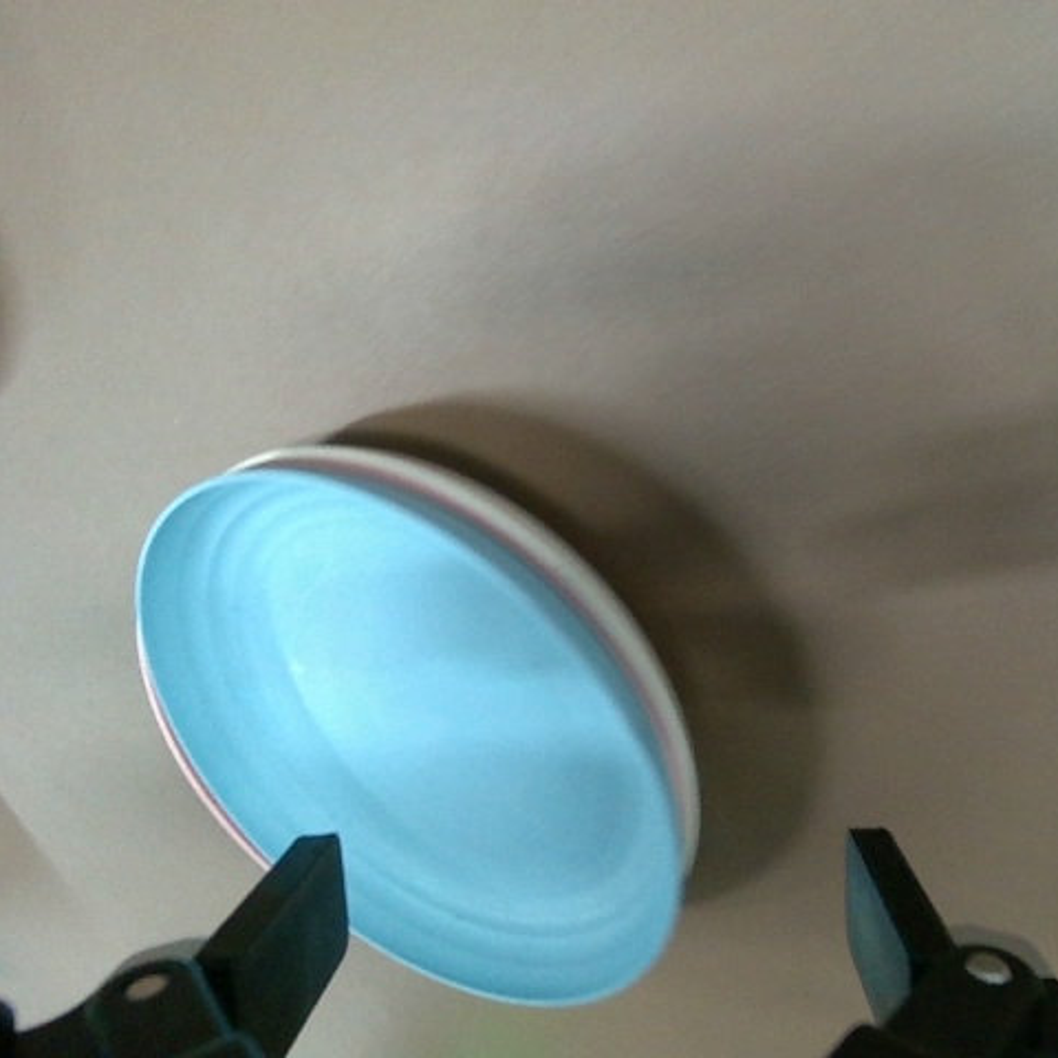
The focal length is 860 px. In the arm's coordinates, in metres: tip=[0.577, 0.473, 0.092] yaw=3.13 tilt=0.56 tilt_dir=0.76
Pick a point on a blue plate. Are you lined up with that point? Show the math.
Blue plate: at (382, 673)
Where the gripper would land: (745, 608)
Error right in the picture ≈ -0.116 m
Error up in the picture ≈ -0.042 m
Picture right, in the arm's axes = (cos(yaw), sin(yaw)) = (cos(3.13), sin(3.13)) = (-1.000, 0.012)
Picture up, in the arm's axes = (-sin(yaw), cos(yaw)) = (-0.012, -1.000)
Move = error right × picture right + error up × picture up = -0.116 × (-1.000, 0.012) + (-0.042) × (-0.012, -1.000) = (0.117, 0.041) m
Goal = tip + move = (0.577, 0.473) + (0.117, 0.041) = (0.694, 0.514) m
Length of the move = √(0.117² + 0.041²) = 0.124 m
Lined up (within 0.02 m)? 0.124 ≥ 0.02, so no
